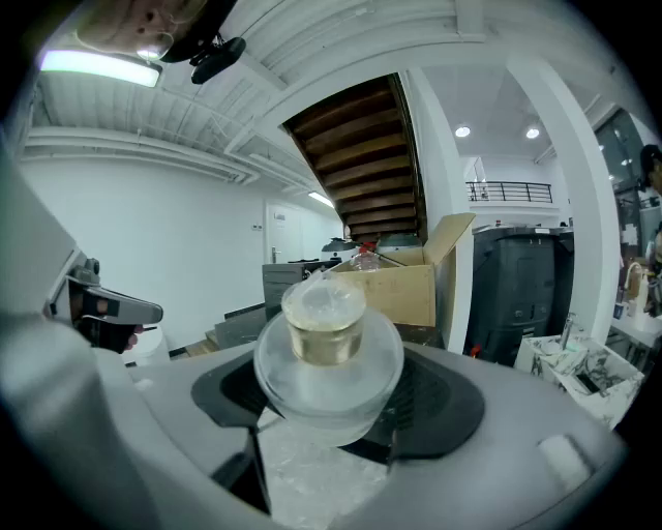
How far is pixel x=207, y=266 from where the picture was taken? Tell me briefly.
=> I'd say 1.94 m.
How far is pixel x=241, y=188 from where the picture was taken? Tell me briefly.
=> I'd say 2.38 m.
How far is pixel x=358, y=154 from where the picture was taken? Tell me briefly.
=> I'd say 1.63 m.
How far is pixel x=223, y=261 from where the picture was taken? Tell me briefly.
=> I'd say 2.18 m.
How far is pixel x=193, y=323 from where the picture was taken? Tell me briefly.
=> I'd say 1.70 m.
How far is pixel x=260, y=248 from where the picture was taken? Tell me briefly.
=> I'd say 2.79 m.
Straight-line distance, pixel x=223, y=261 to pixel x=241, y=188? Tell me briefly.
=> It comes to 1.31 m.
